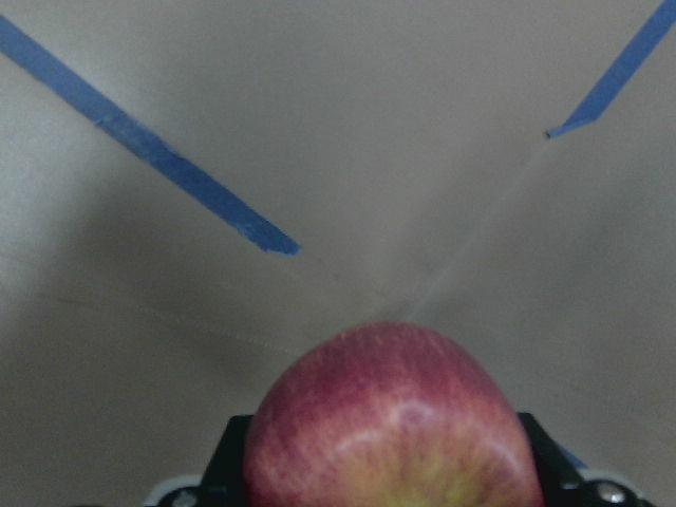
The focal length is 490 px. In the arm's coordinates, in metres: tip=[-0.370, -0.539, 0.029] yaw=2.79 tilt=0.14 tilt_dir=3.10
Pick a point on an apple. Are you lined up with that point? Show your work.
Apple: at (386, 417)
Spot straight below the gripper: (378, 431)
Gap right in the picture ≈ -0.006 m
Gap up in the picture ≈ 0.020 m
Picture right, in the arm's axes = (cos(yaw), sin(yaw)) = (cos(2.79), sin(2.79)) = (-0.939, 0.344)
Picture up, in the arm's axes = (-sin(yaw), cos(yaw)) = (-0.344, -0.939)
Move = gap right × picture right + gap up × picture up = -0.006 × (-0.939, 0.344) + 0.020 × (-0.344, -0.939) = (-0.001, -0.021) m
New position = tip + move = (-0.370, -0.539) + (-0.001, -0.021) = (-0.371, -0.560) m
Length of the move = √((-0.001)² + (-0.021)²) = 0.021 m
Lined up (within 0.02 m)? 0.021 ≥ 0.02, so no
